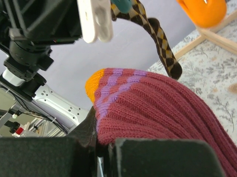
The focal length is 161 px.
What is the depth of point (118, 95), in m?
0.091
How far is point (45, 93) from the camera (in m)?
0.515
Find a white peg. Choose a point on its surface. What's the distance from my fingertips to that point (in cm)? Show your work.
Where the fingertips would meet: pixel (101, 109), depth ≈ 14.9 cm
White peg: pixel (95, 18), depth ≈ 10.8 cm
Ahead = object depth − fingertip depth = 10.8 − 14.9 = -4.1 cm
Right of the fingertips ≈ -0.4 cm
Down from the fingertips ≈ -6.7 cm
Distance = √(ahead² + right² + down²) = √((-4.1)² + (-0.4)² + (-6.7)²) = 7.9 cm
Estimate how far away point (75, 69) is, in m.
0.780
